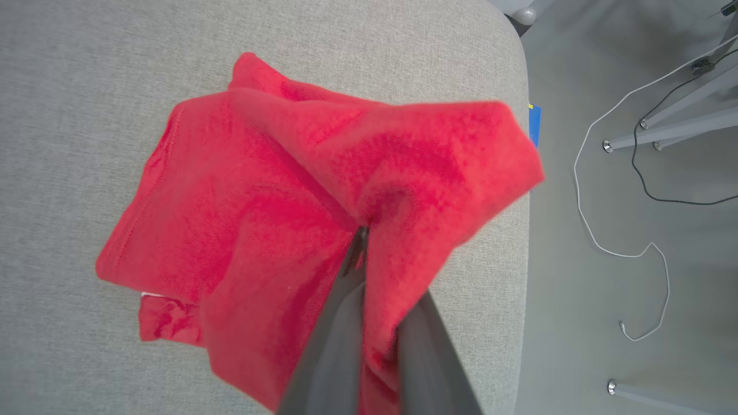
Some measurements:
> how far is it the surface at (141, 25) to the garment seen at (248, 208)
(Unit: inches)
About 7.1 in.
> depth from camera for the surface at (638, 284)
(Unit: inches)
48.0 in from the camera.
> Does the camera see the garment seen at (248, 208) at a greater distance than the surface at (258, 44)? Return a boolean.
false
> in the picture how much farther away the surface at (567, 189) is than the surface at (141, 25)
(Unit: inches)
Estimated 39.7 in.
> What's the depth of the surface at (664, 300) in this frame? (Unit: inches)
Depth: 48.5 in.
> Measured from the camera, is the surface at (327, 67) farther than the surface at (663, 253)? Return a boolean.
false
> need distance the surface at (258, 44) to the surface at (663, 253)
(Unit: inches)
I'd say 72.8 in.
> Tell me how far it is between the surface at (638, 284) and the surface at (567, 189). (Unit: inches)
Around 21.4 in, point to point.
